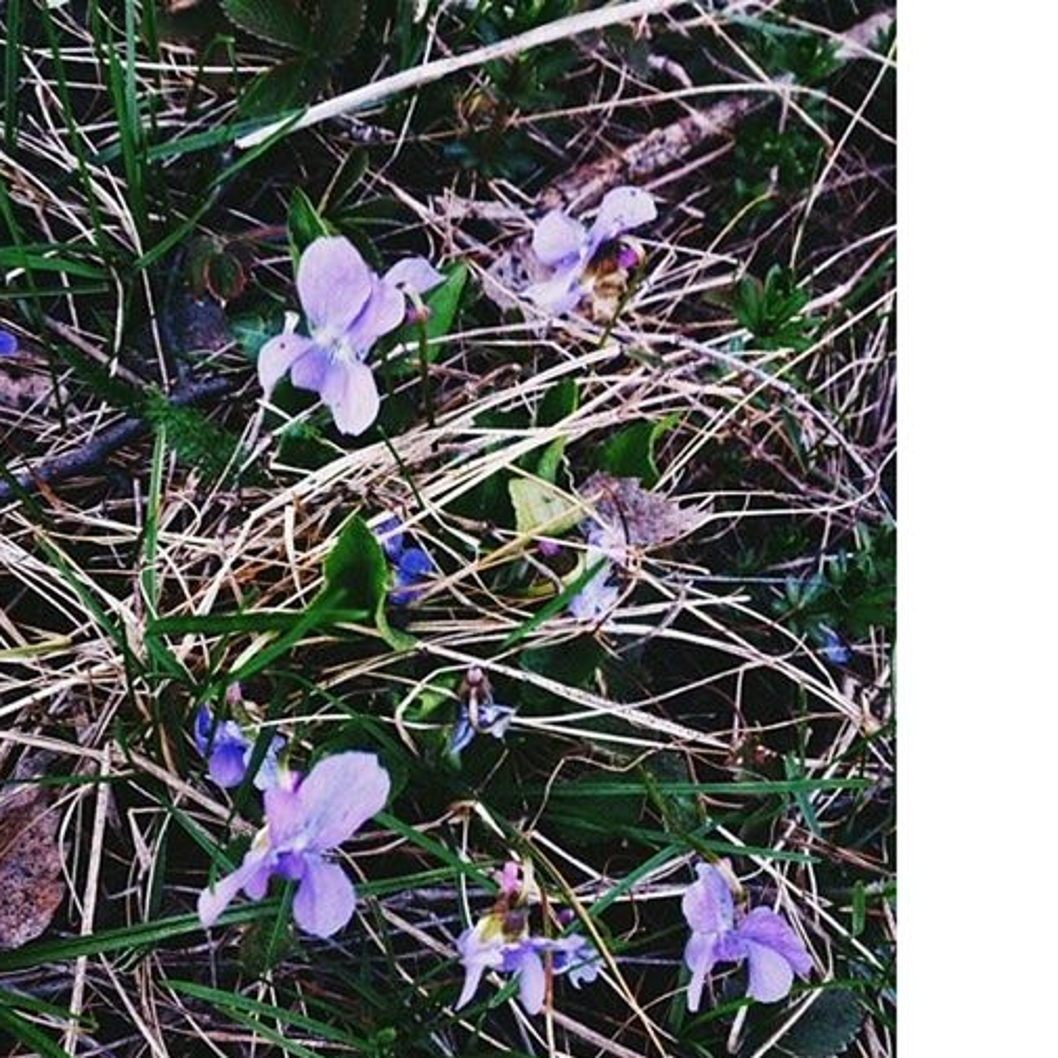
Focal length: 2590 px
The image puts the wildflower @ (x=342, y=327) at a depth of 316 mm.
The distance from the camera to the withered leaf @ (x=3, y=874) is 312 mm.
Measured from the camera, the brown stick @ (x=690, y=133) is 333 mm away.
Pixel (x=15, y=660) sits 314 mm from the camera.
In camera coordinates, pixel (x=610, y=977) has a depth of 320 mm.
Pixel (x=684, y=394) lies at roughly 329 mm from the camera.
Relative to the camera, pixel (x=761, y=908) sits at a depth of 323 mm.
